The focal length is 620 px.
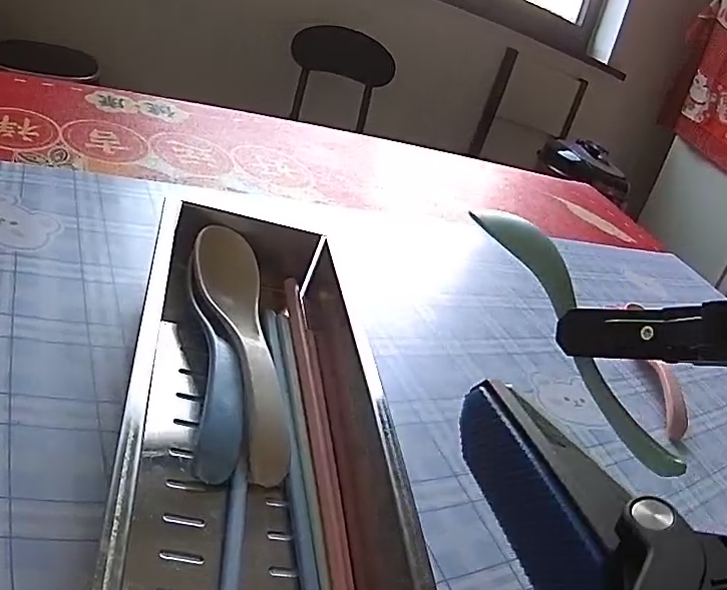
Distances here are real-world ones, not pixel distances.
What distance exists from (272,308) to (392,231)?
0.607 ft

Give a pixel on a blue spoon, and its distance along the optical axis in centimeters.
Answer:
(219, 397), 23.2 centimeters

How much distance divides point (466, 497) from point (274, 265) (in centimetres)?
16.2

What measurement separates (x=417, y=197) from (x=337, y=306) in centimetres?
31.2

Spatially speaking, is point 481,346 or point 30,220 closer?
point 30,220

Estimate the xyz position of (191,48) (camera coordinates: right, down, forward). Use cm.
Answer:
(-35.7, -52.9, 121.2)

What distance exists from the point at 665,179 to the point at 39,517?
7.170 ft

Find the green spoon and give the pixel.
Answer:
[544, 266]

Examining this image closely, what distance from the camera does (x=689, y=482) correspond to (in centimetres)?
34.0

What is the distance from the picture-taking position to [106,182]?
1.243 feet

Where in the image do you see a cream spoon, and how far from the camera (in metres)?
[239,286], 0.303 metres

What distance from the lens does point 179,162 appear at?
453mm

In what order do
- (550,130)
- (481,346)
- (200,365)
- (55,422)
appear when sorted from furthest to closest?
(550,130) > (481,346) > (200,365) > (55,422)

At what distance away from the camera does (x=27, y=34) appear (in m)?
1.027

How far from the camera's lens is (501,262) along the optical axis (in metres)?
0.520

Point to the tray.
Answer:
(153, 427)

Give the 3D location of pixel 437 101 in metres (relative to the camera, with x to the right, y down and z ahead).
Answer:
(0.212, -0.503, 1.589)

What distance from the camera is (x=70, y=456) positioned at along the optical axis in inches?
7.85

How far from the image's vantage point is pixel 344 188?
531 millimetres

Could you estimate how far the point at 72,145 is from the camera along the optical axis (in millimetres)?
410

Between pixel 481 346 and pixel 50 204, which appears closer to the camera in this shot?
pixel 50 204
